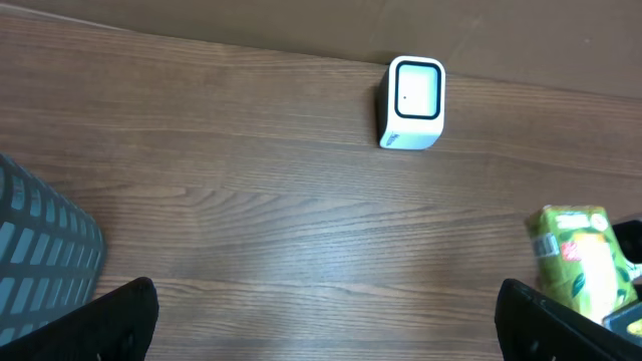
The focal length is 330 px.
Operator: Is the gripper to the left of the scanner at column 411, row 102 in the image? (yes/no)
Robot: Yes.
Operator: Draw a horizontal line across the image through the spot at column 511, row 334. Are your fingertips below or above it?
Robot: Above.
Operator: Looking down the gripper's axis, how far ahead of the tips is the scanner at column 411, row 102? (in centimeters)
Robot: 41 centimeters.
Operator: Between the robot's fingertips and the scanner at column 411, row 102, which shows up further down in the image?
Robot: The robot's fingertips.
